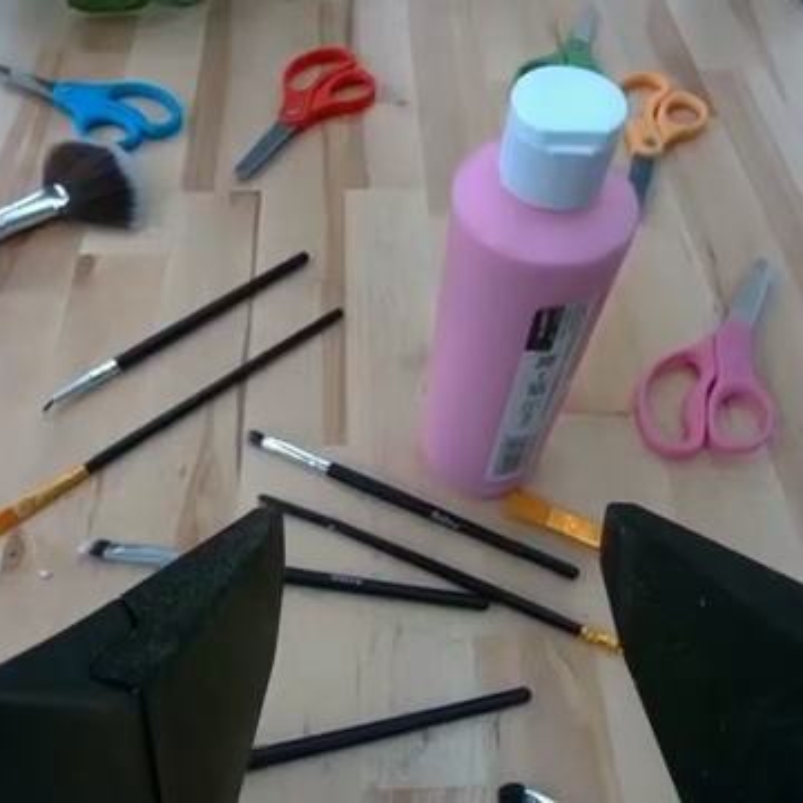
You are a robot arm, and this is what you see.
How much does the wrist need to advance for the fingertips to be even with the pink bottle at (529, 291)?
Around 9.1cm to go.

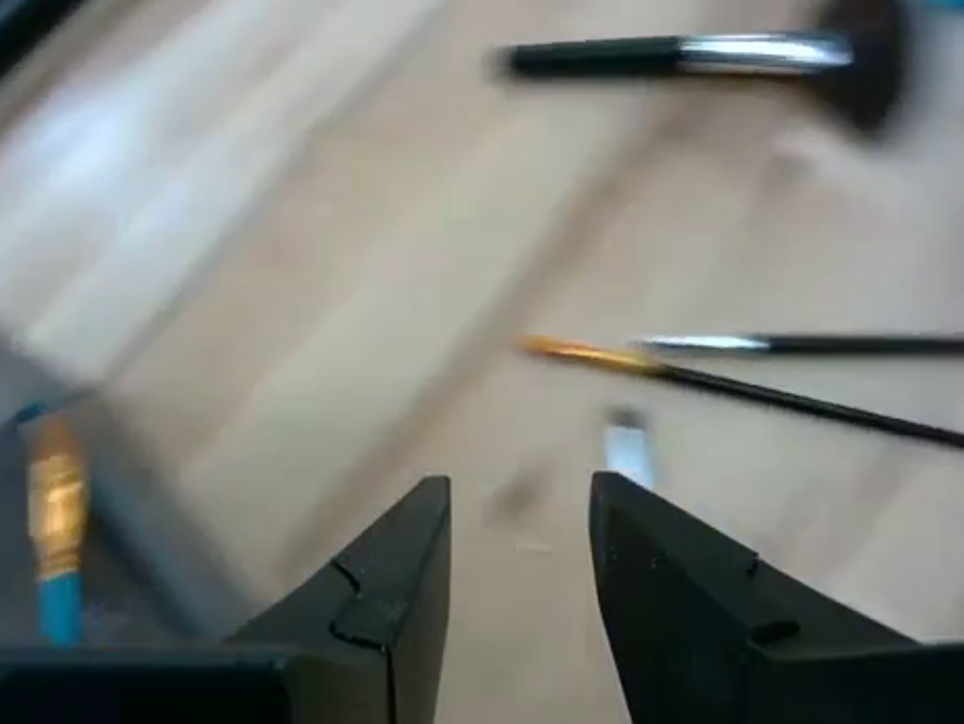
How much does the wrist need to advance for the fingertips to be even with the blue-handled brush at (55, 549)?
Around 8.5cm to go.

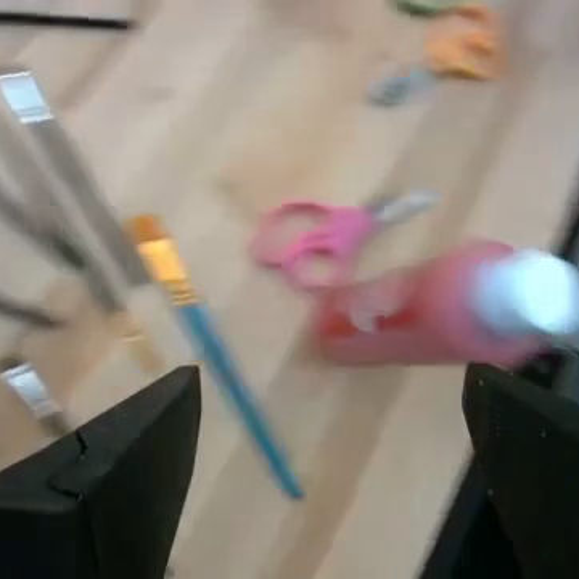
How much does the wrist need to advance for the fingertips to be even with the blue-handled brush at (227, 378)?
Around 16.5cm to go.

